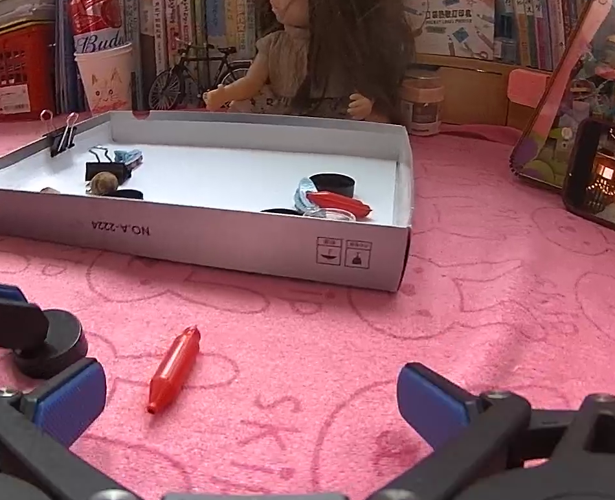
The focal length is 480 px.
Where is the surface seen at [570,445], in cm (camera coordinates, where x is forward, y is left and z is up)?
(6.9, -4.6, -3.3)

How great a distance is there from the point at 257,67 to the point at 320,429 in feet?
1.508

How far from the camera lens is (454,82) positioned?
546 mm

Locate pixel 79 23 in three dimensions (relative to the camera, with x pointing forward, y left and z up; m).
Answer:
(0.515, 0.283, 0.290)

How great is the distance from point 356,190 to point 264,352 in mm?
195

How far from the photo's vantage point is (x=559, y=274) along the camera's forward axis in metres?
0.266

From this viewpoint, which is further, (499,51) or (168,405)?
(499,51)

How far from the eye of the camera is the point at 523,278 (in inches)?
10.18

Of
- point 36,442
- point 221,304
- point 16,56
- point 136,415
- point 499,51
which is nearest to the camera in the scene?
point 36,442

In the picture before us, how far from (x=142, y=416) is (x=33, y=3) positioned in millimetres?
650

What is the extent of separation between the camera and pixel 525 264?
27.2 centimetres

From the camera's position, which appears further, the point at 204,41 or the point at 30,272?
the point at 204,41

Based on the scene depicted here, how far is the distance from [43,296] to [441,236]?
0.239 metres

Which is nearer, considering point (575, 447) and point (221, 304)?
point (575, 447)

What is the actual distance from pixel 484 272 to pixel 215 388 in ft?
0.545

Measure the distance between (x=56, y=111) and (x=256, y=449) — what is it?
675 mm

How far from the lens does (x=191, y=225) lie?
244 mm

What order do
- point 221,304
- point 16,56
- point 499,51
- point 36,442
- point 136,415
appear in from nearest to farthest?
1. point 36,442
2. point 136,415
3. point 221,304
4. point 499,51
5. point 16,56

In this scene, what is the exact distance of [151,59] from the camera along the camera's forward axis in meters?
0.625

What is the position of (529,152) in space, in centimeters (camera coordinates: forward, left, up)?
(39.7, -20.2, 8.6)

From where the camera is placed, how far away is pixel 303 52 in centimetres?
49.6

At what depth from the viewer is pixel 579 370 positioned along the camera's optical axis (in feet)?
0.621

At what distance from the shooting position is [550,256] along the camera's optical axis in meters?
0.283
